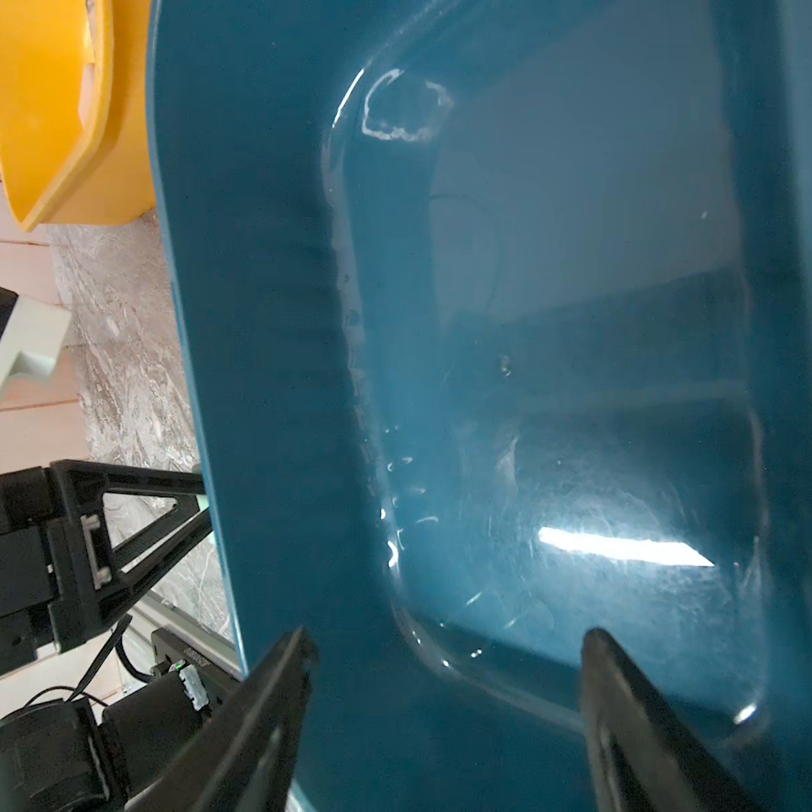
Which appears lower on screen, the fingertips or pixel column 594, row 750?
Pixel column 594, row 750 is lower in the photo.

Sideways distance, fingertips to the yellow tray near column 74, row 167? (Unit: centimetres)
Looks like 17.0 centimetres left.

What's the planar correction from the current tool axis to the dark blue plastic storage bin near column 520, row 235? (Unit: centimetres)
Move the gripper 2.0 centimetres right and 6.8 centimetres up.

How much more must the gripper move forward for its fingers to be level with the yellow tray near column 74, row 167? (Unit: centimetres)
Close to 16.1 centimetres.

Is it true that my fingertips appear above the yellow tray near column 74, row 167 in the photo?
No.

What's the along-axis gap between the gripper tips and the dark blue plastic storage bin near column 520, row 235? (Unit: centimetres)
Still 8.3 centimetres.

